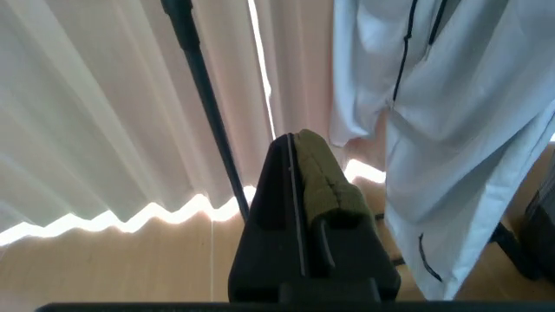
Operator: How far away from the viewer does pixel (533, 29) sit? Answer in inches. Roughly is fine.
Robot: about 11 in
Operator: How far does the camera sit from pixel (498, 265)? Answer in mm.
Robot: about 794 mm
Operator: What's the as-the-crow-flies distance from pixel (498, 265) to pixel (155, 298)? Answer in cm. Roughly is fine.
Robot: about 103 cm
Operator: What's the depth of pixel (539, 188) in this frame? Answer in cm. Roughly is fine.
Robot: about 77 cm
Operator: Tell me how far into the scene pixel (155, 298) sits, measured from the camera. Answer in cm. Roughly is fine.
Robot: about 89 cm
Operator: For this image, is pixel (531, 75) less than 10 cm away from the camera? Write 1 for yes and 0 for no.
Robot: 0
